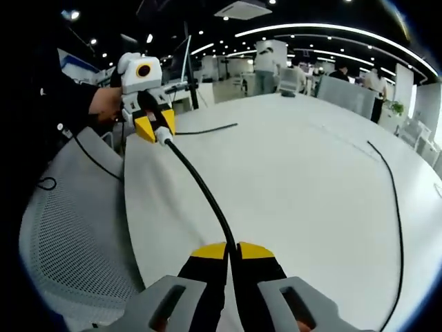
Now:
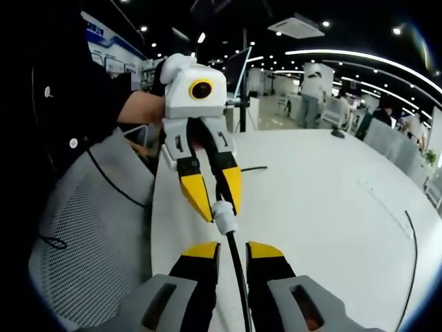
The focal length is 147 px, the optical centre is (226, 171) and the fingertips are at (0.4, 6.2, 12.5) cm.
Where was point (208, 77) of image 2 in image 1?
[147, 62]
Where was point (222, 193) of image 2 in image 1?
[161, 124]
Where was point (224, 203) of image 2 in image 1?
[162, 127]
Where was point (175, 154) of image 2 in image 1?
[131, 111]
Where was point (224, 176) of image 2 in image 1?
[162, 115]
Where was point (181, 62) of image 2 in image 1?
[130, 57]
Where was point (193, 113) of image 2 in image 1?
[141, 86]
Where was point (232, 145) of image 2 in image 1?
[170, 100]
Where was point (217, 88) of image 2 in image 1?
[154, 67]
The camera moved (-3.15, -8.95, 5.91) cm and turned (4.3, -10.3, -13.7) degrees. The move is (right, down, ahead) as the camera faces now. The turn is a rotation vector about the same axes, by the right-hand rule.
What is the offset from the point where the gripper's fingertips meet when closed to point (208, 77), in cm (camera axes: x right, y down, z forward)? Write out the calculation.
In image 1: (147, 62)
Lens distortion: too large to triangulate
Depth ≈ 13.4 cm
Right of the camera ≈ -1.9 cm
Down from the camera ≈ -10.2 cm
From the fingertips = (right, down, depth) − fingertips = (-1.9, -10.2, 13.4) − (0.4, 6.2, 12.5) = (-2.3, -16.4, 0.9) cm
Between the fingers? no
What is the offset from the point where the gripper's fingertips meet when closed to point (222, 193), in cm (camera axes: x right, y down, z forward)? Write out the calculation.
In image 1: (161, 124)
Lens distortion: too large to triangulate
Depth ≈ 15.4 cm
Right of the camera = (x − centre x) × depth / focal length = (222 − 226) × 15.4 / 147 = -0.4 cm
Down from the camera = (y − centre y) × depth / focal length = (193 − 171) × 15.4 / 147 = 2.3 cm
From the fingertips = (right, down, depth) − fingertips = (-0.4, 2.3, 15.4) − (0.4, 6.2, 12.5) = (-0.8, -3.9, 2.9) cm
Between the fingers? no
